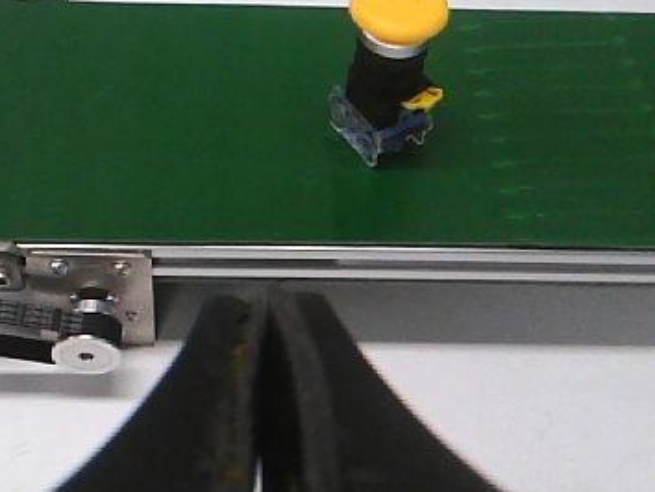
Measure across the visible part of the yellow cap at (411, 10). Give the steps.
Actual span ≈ 3.7 cm
Edge pixels: (350, 10), (448, 10)
Apparent span = 448 - 350 = 98 px
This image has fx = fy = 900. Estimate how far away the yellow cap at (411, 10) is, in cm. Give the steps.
Depth = focal length · actual span / apparent span = 900 · 3.7 / 98 = 34.0 cm
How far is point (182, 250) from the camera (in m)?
0.354
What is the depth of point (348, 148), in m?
0.389
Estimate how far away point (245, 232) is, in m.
0.357
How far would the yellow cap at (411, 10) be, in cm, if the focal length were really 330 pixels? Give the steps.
Depth = focal length · actual span / apparent span = 330 · 3.7 / 98 = 12.5 cm
